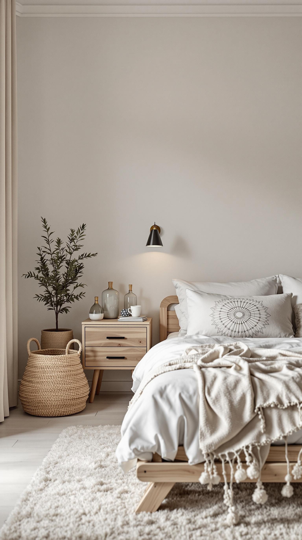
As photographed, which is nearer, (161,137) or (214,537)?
(214,537)

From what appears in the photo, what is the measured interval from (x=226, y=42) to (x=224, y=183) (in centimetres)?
117

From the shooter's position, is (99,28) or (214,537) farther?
(99,28)

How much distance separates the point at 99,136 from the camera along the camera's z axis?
3682 mm

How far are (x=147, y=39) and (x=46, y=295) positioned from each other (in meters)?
2.28

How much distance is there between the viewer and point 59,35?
12.0 ft

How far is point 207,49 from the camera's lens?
12.0ft

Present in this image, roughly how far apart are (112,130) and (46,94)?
2.06ft

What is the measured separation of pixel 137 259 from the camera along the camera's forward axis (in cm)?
368

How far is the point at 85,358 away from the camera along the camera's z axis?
10.9ft

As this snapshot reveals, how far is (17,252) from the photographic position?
338 centimetres

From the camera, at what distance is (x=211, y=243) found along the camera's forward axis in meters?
3.66

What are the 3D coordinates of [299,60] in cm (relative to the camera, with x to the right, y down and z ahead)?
(123, -174, 365)

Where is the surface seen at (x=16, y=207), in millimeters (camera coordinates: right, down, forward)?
(-1004, -465, 3277)

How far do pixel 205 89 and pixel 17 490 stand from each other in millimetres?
3194

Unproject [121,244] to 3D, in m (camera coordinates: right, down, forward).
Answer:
(-0.25, -0.21, 3.68)

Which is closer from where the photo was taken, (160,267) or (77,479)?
(77,479)

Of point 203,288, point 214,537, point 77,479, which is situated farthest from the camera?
point 203,288

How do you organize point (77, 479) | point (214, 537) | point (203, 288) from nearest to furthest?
point (214, 537) → point (77, 479) → point (203, 288)

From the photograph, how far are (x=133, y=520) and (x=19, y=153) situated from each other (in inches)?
116

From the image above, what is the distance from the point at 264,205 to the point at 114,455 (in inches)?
91.3

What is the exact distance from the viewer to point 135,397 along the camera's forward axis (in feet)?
6.63

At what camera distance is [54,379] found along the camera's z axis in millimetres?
3057
